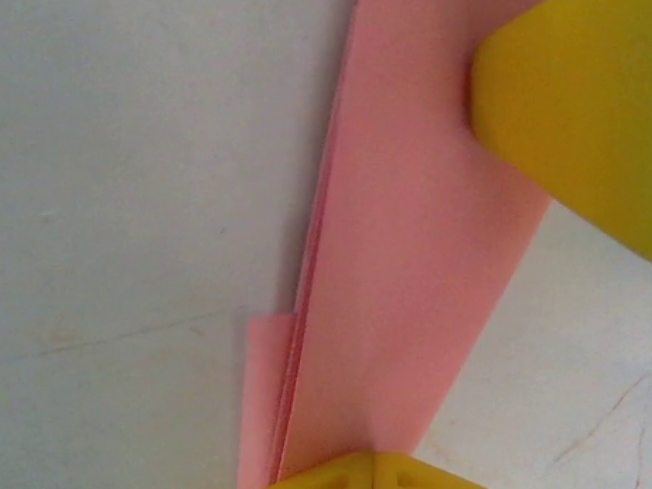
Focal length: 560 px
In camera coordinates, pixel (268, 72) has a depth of 70 mm.
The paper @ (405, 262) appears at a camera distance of 86 mm.
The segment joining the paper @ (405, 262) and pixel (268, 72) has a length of 34 mm.
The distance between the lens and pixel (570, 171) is 65 mm.
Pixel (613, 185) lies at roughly 60 mm from the camera.
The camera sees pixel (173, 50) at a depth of 65 mm.
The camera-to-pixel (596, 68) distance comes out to 60 mm.
